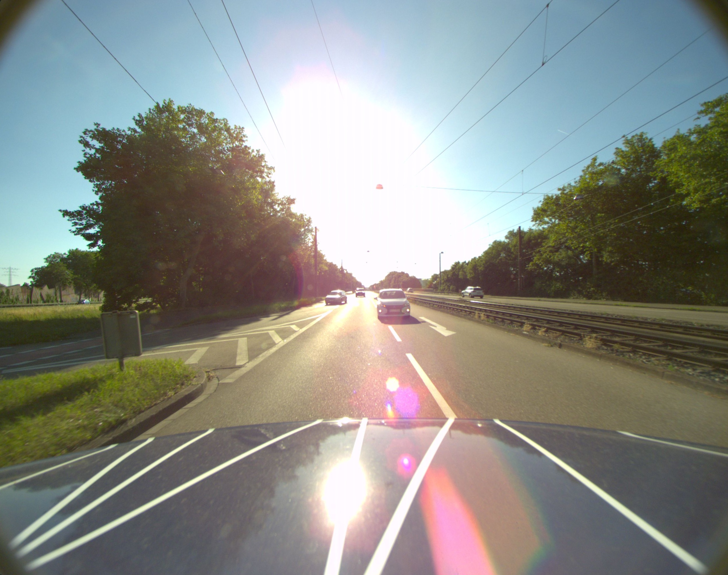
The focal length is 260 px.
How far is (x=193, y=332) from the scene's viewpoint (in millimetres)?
11819

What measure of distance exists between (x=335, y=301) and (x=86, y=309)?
1815 inches

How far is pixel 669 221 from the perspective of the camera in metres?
21.6

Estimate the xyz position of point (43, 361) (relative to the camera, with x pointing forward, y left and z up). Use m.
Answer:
(7.23, 9.10, -2.01)

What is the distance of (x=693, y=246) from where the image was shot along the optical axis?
20.0 metres

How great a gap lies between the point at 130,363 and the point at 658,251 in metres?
33.9

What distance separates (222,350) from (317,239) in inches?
1413

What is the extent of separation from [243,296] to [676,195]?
42016 mm

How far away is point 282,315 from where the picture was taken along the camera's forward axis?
18.2 meters

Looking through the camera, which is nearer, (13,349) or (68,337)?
(13,349)

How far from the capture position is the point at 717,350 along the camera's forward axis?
5.91m

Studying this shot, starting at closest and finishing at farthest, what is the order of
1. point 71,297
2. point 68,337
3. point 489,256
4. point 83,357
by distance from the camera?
1. point 83,357
2. point 68,337
3. point 489,256
4. point 71,297

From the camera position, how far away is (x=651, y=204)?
888 inches

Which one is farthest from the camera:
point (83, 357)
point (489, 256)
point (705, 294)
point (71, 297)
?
point (71, 297)

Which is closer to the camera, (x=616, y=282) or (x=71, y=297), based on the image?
(x=616, y=282)

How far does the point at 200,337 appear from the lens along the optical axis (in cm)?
1035

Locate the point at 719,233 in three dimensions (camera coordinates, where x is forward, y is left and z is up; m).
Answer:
(19.66, -27.26, 4.35)

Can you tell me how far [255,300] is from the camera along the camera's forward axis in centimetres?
3224

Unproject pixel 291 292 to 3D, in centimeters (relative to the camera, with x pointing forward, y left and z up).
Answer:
(5221, 1506, -38)

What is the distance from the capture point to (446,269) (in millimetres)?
75005

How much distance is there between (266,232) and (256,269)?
8.22 m

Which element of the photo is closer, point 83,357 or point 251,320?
point 83,357

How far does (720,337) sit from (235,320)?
20.6m
